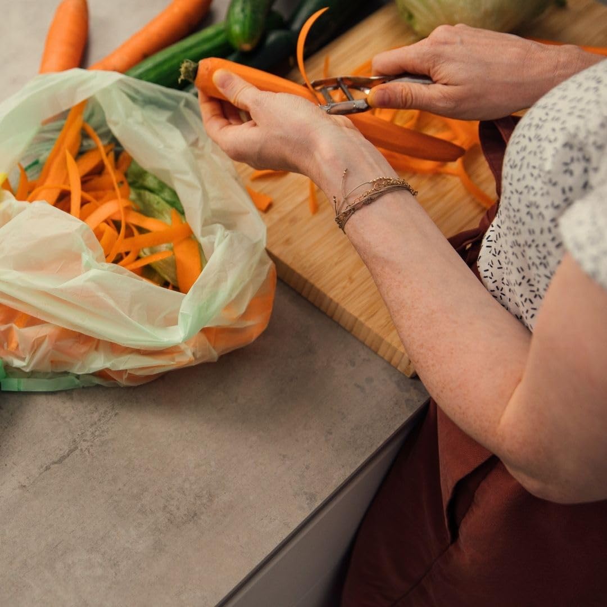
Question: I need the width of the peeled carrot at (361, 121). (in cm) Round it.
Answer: 3

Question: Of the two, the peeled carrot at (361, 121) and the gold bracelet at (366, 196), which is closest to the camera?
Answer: gold bracelet

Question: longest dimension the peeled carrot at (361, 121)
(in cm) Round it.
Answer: 22

